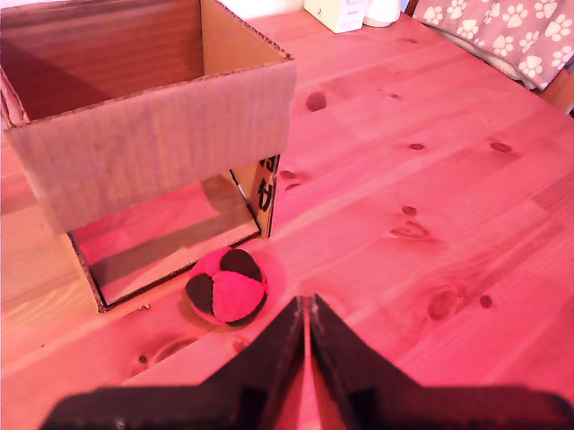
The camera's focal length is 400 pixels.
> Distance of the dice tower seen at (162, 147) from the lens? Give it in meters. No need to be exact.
0.22 m
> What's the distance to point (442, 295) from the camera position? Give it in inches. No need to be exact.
13 in
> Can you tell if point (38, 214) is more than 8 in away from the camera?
yes
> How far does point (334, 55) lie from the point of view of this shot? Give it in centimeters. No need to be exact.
57 cm
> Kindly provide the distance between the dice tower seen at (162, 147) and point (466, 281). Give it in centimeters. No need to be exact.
28 cm
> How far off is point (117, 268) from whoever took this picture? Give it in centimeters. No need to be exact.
30 cm
